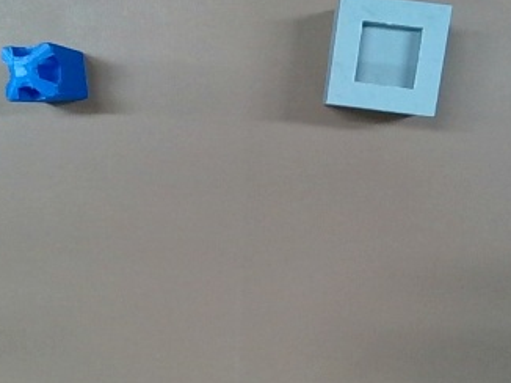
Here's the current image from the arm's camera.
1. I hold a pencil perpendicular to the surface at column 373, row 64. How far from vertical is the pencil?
2°
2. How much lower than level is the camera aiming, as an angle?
82°
